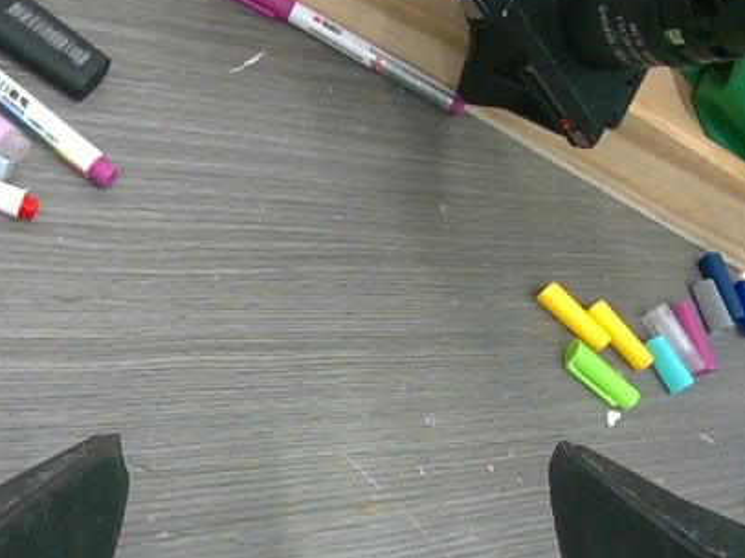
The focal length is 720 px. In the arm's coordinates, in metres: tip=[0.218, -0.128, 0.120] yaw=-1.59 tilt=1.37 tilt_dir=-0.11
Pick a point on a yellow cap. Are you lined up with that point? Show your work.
Yellow cap: at (556, 300)
Going straight down, the gripper lands at: (197, 555)
Gap right in the picture ≈ 0.159 m
Gap up in the picture ≈ 0.136 m
Picture right, in the arm's axes = (cos(yaw), sin(yaw)) = (cos(-1.59), sin(-1.59)) = (-0.019, -1.000)
Picture up, in the arm's axes = (-sin(yaw), cos(yaw)) = (1.000, -0.019)
Move = gap right × picture right + gap up × picture up = 0.159 × (-0.019, -1.000) + 0.136 × (1.000, -0.019) = (0.133, -0.162) m
Goal = tip + move = (0.218, -0.128) + (0.133, -0.162) = (0.351, -0.290) m
Length of the move = √(0.133² + (-0.162)²) = 0.210 m
Lined up (within 0.02 m)? 0.210 ≥ 0.02, so no
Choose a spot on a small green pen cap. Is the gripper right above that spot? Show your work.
Small green pen cap: at (586, 364)
Going straight down, the gripper lands at: (197, 555)
Gap right in the picture ≈ 0.174 m
Gap up in the picture ≈ 0.104 m
Picture right, in the arm's axes = (cos(yaw), sin(yaw)) = (cos(-1.59), sin(-1.59)) = (-0.019, -1.000)
Picture up, in the arm's axes = (-sin(yaw), cos(yaw)) = (1.000, -0.019)
Move = gap right × picture right + gap up × picture up = 0.174 × (-0.019, -1.000) + 0.104 × (1.000, -0.019) = (0.101, -0.176) m
Goal = tip + move = (0.218, -0.128) + (0.101, -0.176) = (0.319, -0.304) m
Length of the move = √(0.101² + (-0.176)²) = 0.203 m
Lined up (within 0.02 m)? 0.203 ≥ 0.02, so no
